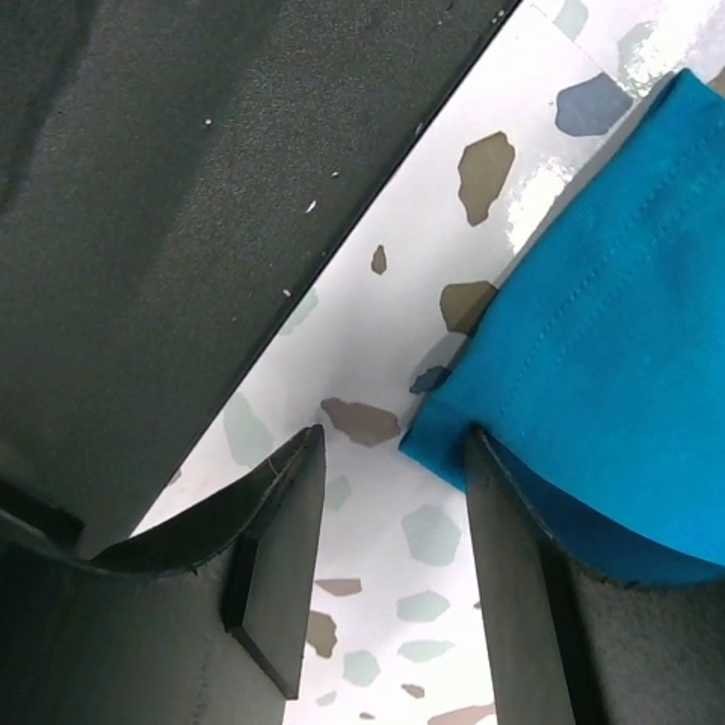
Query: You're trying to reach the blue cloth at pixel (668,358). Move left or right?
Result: Right, no doubt.
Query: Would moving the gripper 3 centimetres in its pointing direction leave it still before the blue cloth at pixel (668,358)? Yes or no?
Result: No
